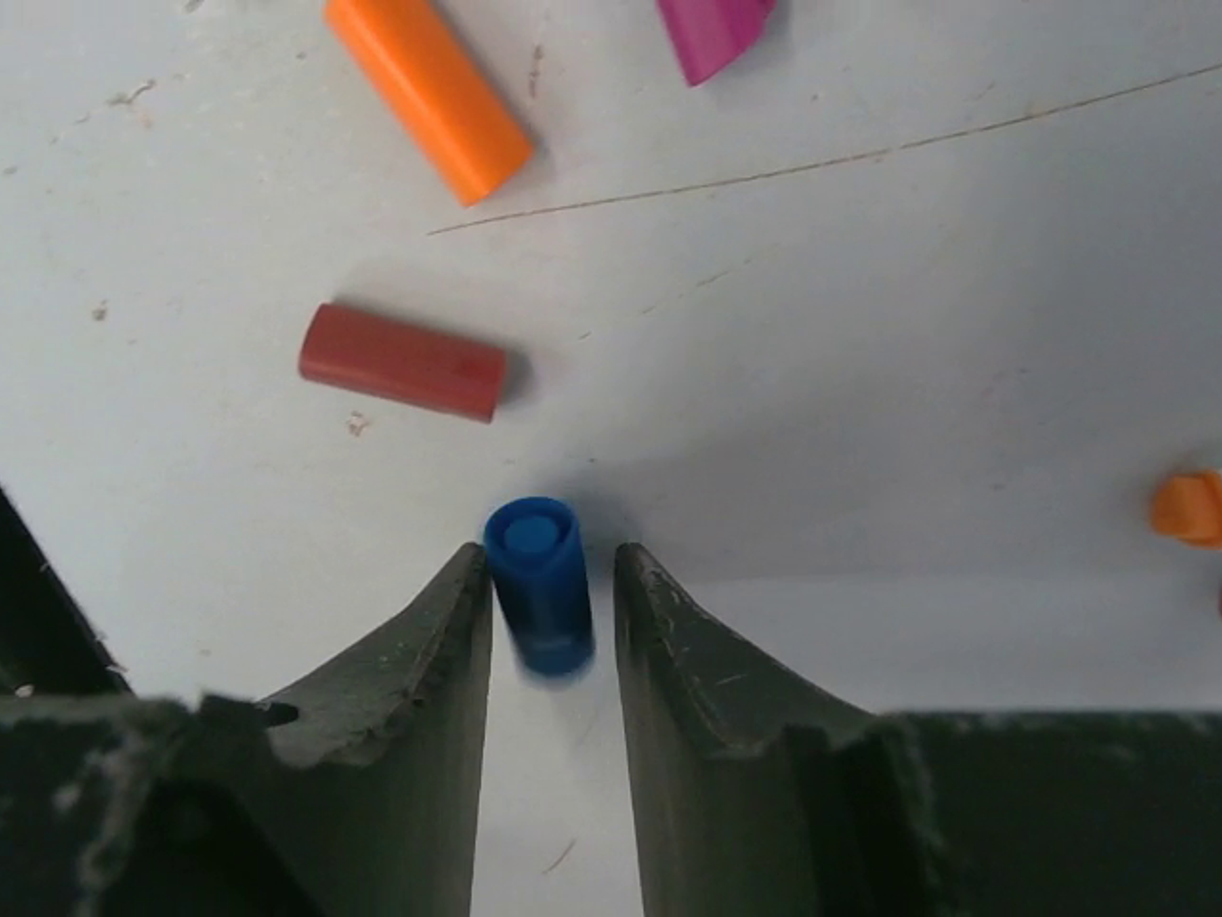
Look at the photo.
> if the fingers only open to 0.03 m, is the brown cap at 403,362 too wide for them? Return a boolean.
False
> In image coordinates, must the brown cap at 403,362 move up or down to reach the blue cap at 535,554?
Down.
> Is the blue cap at 535,554 too wide to go between the gripper's fingers at their full opening of 0.035 m? Return a boolean.
False
> In this wrist photo, which way must the brown cap at 403,362 be shifted sideways to sit at the horizontal centre?
Right.
